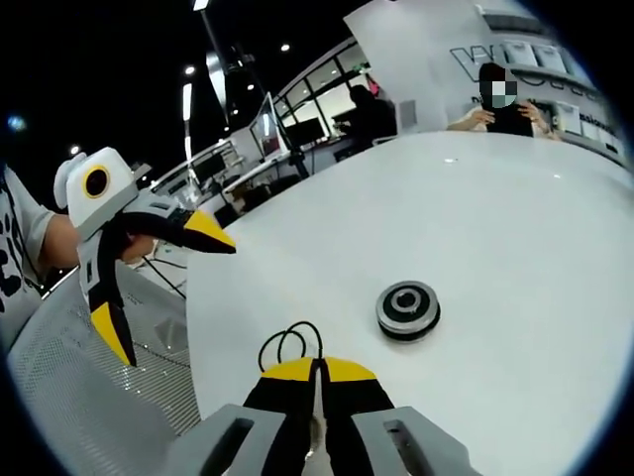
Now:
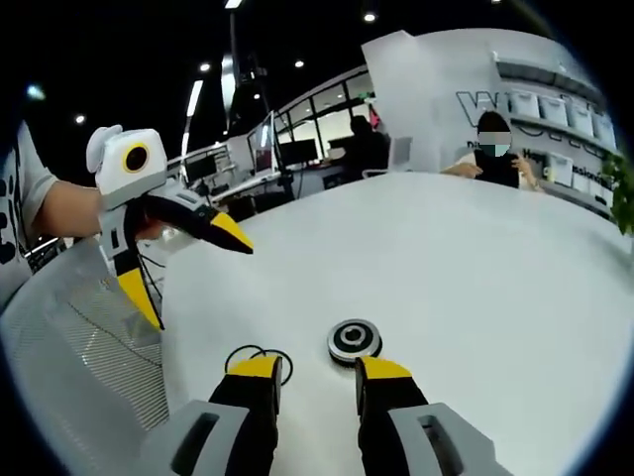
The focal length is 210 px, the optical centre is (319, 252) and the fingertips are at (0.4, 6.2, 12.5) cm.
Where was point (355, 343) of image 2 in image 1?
[409, 310]
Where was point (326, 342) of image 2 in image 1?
[375, 312]
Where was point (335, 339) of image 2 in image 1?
[385, 307]
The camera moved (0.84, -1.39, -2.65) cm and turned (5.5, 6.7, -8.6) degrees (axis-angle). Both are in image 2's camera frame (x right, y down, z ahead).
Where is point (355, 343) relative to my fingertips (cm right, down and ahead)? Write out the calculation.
Match in image 1: (409, 310)
Lens distortion: too large to triangulate
Estimated depth ≈ 14.7 cm
Right of the camera ≈ 2.7 cm
Down from the camera ≈ 6.9 cm
From the fingertips = (right, down, depth) - fingertips = (2.7, 6.9, 14.7) - (0.4, 6.2, 12.5) = (2.3, 0.7, 2.2) cm
Between the fingers? no
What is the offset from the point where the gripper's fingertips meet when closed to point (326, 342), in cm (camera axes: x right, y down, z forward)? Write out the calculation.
Match in image 1: (375, 312)
Lens distortion: too large to triangulate
Estimated depth ≈ 17.5 cm
Right of the camera ≈ 0.6 cm
Down from the camera ≈ 8.0 cm
From the fingertips = (right, down, depth) - fingertips = (0.6, 8.0, 17.5) - (0.4, 6.2, 12.5) = (0.2, 1.8, 5.0) cm
Between the fingers? no
